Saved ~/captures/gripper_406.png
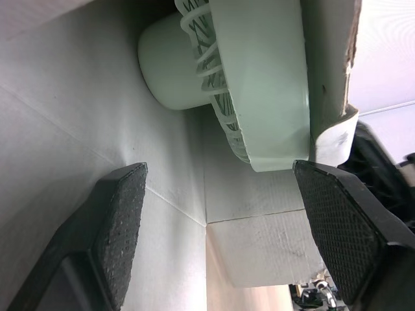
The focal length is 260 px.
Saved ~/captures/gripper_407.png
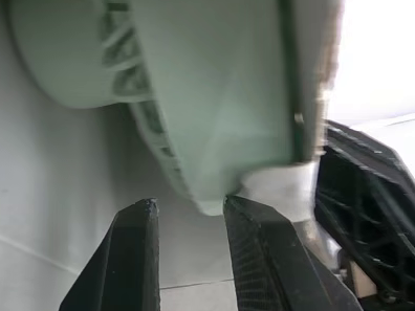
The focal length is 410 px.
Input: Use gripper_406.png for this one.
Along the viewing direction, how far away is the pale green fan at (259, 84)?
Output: 8.4 cm
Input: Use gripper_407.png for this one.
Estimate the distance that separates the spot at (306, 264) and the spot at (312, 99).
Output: 2.8 cm
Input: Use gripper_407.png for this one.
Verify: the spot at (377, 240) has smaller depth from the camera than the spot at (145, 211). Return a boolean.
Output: False
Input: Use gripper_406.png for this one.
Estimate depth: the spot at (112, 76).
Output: 10.9 cm
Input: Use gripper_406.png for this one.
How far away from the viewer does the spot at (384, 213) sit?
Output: 6.2 cm
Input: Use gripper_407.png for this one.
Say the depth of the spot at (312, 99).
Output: 7.4 cm
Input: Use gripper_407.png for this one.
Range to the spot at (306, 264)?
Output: 6.8 cm
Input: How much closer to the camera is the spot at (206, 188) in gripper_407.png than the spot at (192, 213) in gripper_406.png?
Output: 7.2 cm
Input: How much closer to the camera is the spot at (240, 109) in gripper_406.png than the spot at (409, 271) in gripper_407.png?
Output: 3.0 cm
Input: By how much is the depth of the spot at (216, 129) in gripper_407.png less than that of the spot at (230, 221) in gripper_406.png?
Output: 10.6 cm
